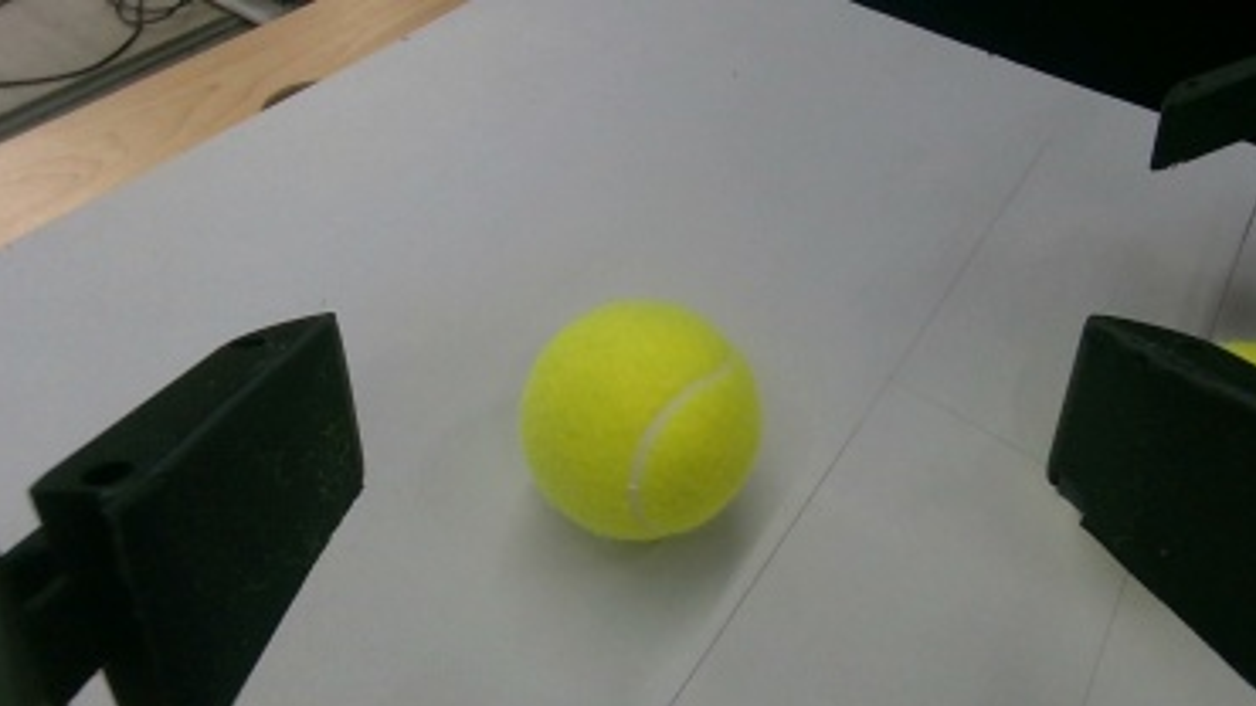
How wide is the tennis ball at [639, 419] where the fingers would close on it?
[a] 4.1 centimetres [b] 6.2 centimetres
b
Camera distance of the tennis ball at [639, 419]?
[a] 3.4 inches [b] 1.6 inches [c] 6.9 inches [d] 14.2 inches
c
